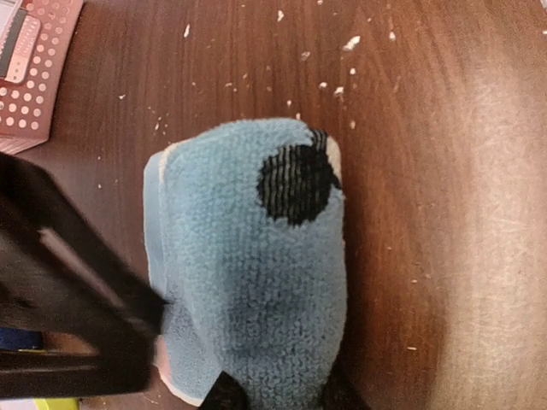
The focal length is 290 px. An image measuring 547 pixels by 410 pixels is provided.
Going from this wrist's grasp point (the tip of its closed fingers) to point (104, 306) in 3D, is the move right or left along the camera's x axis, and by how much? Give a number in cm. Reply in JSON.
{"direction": "left", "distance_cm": 3.7}

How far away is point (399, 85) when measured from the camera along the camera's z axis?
93mm

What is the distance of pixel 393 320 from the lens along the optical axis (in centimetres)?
9.6

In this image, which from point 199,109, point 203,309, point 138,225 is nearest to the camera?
point 203,309

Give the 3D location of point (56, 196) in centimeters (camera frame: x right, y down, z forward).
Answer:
(-7.9, -0.6, 8.0)

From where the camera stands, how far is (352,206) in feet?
0.338

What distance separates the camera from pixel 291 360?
0.063 meters

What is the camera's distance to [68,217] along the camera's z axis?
8.1cm

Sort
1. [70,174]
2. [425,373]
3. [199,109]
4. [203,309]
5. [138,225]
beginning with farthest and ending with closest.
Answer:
[70,174]
[138,225]
[199,109]
[425,373]
[203,309]

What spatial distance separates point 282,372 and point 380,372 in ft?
0.190

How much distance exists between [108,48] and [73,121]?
0.076 metres

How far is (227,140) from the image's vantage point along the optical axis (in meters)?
0.061

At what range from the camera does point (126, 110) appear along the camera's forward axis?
16.8 cm

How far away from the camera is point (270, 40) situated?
0.386 ft

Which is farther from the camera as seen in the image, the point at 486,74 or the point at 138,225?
the point at 138,225

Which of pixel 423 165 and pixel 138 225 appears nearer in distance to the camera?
pixel 423 165

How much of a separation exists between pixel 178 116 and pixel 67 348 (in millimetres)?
296

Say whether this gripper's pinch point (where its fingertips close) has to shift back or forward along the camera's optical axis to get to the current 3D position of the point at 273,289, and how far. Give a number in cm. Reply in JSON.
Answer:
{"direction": "back", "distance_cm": 3.1}

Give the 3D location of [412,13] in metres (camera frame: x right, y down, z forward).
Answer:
(0.053, -0.081, 0.088)

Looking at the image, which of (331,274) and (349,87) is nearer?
(331,274)

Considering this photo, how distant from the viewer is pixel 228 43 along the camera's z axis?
12.8 centimetres

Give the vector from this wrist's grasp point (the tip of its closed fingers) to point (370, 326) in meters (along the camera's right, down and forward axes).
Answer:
(0.033, -0.010, 0.007)

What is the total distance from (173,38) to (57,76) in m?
0.215

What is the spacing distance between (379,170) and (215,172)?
6.2cm

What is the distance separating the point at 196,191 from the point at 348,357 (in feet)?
0.288

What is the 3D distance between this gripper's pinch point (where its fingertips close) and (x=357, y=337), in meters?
0.030

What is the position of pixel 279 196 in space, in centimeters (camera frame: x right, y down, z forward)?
(0.0, -0.4, 6.1)
